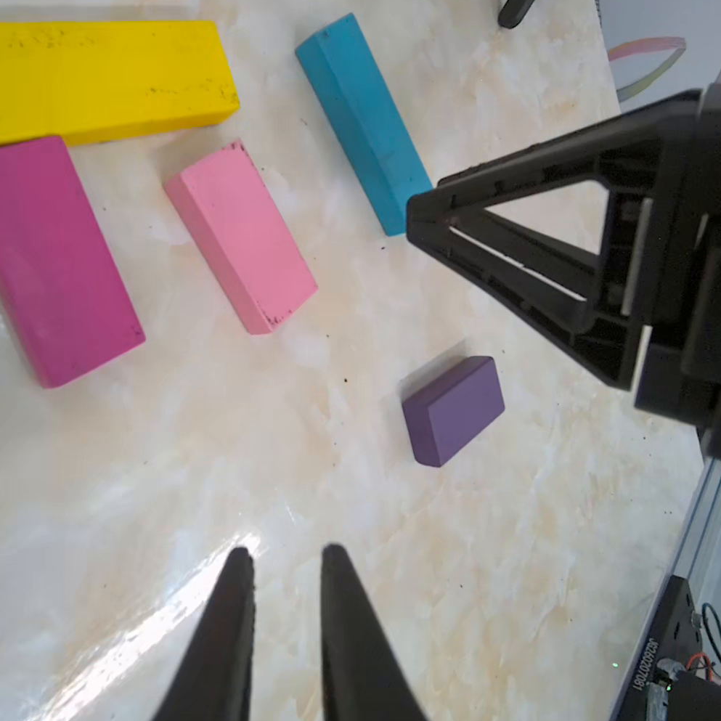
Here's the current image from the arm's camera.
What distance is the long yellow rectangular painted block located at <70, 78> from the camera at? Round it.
14 cm
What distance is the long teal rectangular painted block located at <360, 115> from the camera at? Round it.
21 cm
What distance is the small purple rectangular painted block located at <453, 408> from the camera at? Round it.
23 cm
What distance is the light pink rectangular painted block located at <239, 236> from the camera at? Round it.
17 cm
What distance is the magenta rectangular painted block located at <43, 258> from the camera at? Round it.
13 cm
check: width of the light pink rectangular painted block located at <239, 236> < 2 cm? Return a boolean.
false
